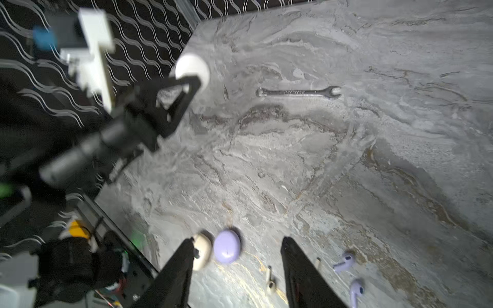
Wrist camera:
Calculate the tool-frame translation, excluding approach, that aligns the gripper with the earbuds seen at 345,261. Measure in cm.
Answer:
right 14.9 centimetres / down 14.4 centimetres
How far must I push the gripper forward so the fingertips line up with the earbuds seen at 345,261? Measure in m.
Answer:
about 0.081 metres
